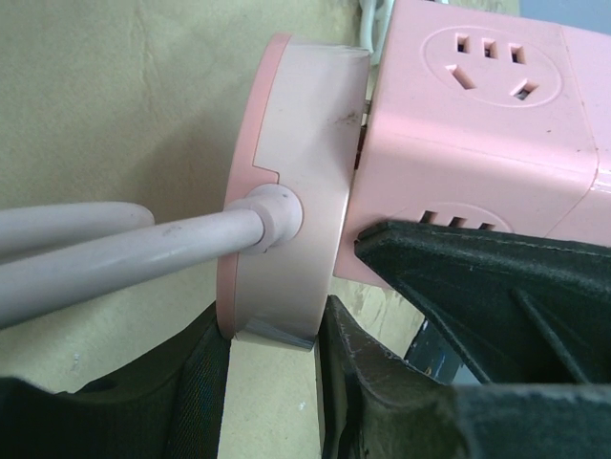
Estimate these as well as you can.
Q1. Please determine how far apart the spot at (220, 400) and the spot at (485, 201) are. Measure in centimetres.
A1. 8.6

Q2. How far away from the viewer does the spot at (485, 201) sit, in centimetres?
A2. 8.5

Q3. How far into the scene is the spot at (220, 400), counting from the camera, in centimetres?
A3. 11.4

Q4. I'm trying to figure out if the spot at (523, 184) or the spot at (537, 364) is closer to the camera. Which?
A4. spot at (523, 184)

